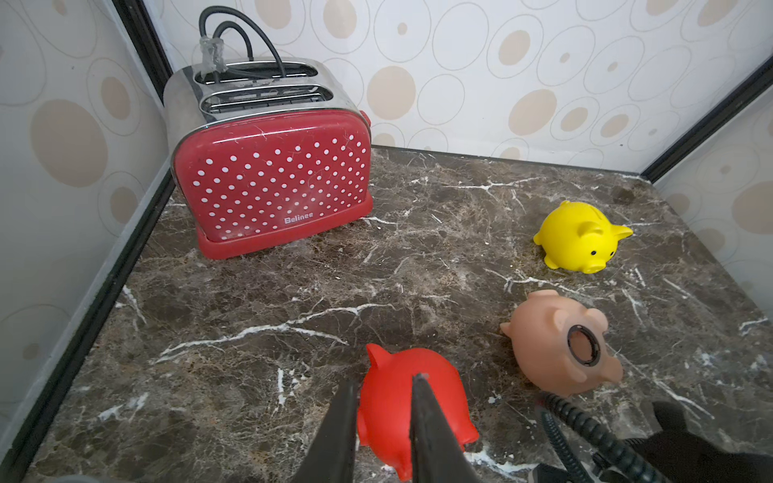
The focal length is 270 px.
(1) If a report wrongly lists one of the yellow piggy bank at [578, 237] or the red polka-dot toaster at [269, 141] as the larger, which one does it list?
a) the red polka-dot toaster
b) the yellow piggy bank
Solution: b
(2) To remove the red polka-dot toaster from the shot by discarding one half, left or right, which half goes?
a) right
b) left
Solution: b
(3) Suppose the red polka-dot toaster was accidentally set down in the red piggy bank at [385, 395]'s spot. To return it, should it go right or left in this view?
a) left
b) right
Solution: a
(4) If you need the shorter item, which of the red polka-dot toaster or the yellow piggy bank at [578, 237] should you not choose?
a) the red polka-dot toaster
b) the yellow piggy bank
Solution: a
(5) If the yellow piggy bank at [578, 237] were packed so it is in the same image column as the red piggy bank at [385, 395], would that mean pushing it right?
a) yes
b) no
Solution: b
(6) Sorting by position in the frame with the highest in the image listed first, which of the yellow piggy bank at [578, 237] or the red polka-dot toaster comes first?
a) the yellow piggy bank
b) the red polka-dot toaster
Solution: b
